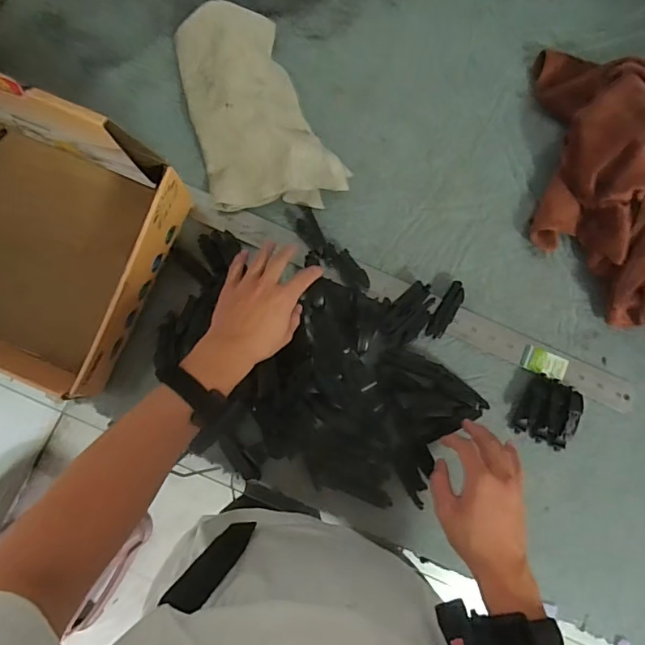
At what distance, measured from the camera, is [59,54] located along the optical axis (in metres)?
0.689

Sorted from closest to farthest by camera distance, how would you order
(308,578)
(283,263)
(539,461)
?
(308,578) → (283,263) → (539,461)

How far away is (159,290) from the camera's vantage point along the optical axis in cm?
61.4

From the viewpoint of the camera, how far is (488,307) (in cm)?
62.7

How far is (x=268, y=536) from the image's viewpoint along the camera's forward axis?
521 millimetres

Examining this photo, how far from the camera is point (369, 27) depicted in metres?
0.694

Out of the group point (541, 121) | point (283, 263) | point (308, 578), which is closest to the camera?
point (308, 578)

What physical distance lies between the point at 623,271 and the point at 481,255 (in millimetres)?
175

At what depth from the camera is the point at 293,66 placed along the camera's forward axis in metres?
0.674

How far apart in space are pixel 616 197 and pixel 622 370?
0.228 metres

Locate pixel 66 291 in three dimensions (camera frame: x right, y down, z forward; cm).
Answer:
(-35.4, -4.3, 65.5)

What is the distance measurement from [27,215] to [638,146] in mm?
794

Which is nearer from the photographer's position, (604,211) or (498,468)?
(498,468)

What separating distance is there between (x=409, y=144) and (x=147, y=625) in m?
0.630

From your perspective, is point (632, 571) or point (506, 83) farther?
point (506, 83)

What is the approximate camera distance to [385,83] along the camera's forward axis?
2.233 feet

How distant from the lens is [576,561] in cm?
58.5

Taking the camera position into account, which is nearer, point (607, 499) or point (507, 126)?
point (607, 499)

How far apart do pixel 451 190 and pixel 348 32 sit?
0.949 feet

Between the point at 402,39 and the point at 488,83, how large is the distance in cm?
14.5

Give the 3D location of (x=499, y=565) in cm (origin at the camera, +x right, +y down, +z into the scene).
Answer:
(16.5, 22.7, 43.3)

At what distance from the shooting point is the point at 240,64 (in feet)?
2.001

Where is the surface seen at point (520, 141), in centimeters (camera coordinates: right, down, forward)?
(28.9, -26.4, 67.1)
